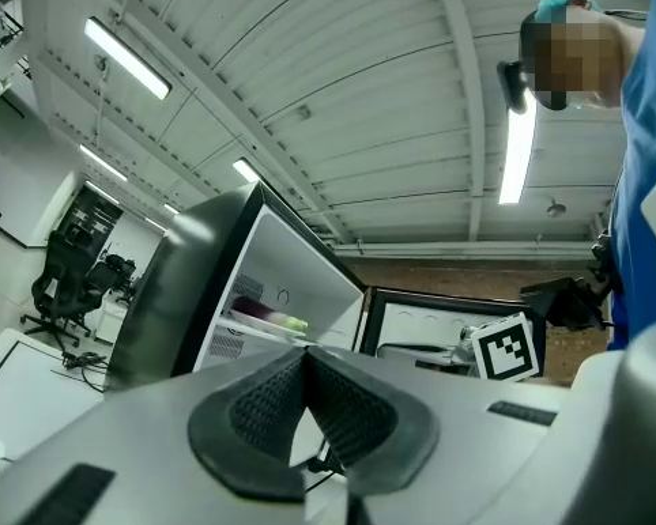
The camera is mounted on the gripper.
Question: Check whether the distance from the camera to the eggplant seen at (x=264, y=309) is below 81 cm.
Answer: Yes

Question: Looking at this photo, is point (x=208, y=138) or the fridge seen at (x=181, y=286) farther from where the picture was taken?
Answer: point (x=208, y=138)

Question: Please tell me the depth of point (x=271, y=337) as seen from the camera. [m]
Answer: 0.321

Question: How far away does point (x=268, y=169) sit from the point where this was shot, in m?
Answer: 2.490

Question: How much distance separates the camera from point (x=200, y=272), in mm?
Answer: 199

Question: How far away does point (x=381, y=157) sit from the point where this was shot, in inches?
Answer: 77.5

